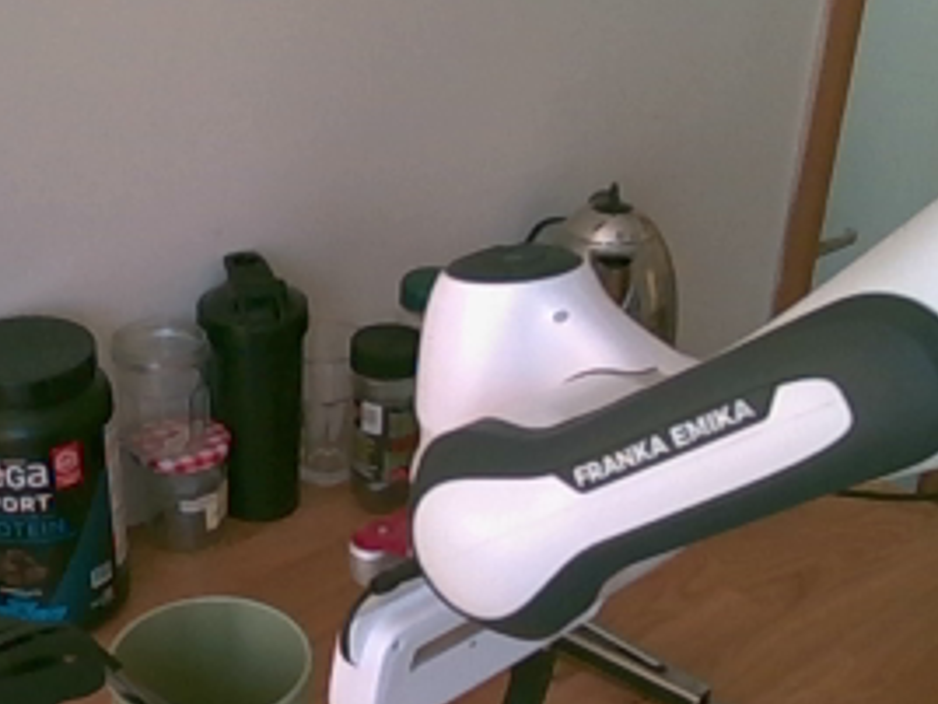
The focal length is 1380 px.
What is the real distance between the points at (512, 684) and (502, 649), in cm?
7.3
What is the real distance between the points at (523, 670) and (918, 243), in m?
0.43
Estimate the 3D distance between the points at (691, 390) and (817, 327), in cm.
5.2
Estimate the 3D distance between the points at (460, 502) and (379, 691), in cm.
18.0
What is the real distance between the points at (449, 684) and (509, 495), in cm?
22.9
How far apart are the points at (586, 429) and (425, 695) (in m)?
0.26
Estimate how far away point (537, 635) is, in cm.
60.2
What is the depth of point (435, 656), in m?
0.75
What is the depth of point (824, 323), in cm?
47.5
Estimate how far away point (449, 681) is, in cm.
77.2
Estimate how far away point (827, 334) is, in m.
0.47
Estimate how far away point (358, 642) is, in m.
0.73
